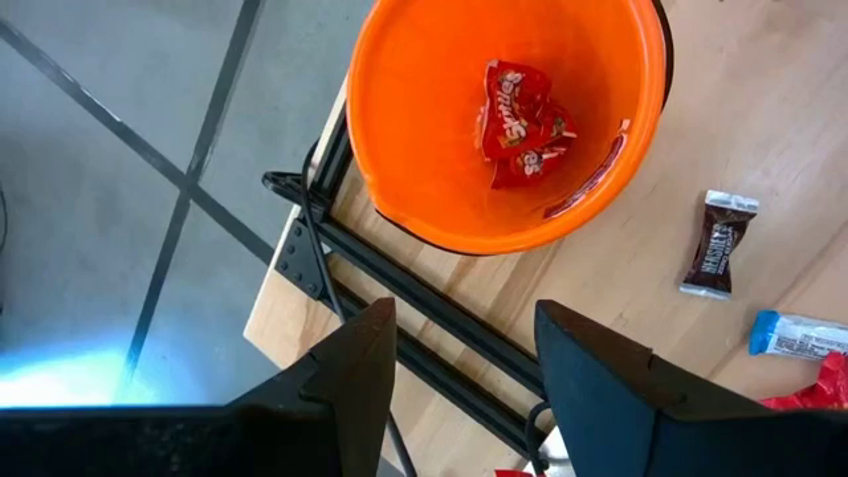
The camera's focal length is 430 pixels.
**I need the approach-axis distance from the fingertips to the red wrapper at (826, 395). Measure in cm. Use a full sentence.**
Moving straight along its axis, the tool tip reaches the level of the red wrapper at (826, 395) after 12.9 cm.

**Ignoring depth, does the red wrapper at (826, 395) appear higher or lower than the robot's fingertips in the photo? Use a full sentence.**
In the photo, the red wrapper at (826, 395) appears lower than the robot's fingertips.

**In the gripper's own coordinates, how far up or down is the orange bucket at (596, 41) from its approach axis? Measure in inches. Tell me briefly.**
The gripper should go 3.1 in up.

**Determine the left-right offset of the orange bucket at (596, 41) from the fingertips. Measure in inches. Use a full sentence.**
The side-to-side move that centers the gripper on the orange bucket at (596, 41) is 3.3 in to the right.

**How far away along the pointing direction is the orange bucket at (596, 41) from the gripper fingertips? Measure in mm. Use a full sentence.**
Along the tool axis, the orange bucket at (596, 41) sits beyond the tool tip by 169 mm.

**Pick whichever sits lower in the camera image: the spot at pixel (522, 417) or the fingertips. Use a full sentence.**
The spot at pixel (522, 417) is lower in the camera image.

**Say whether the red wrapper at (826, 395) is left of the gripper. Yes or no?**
No

